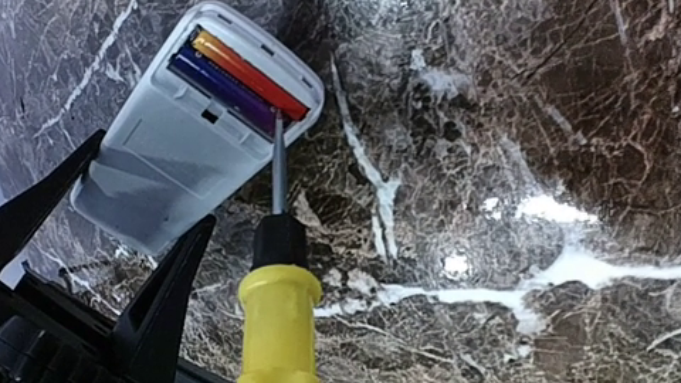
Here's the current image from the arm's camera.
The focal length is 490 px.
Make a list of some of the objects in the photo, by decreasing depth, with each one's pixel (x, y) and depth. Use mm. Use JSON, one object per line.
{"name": "purple battery", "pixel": [187, 63], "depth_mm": 151}
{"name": "orange battery", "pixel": [205, 43], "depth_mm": 146}

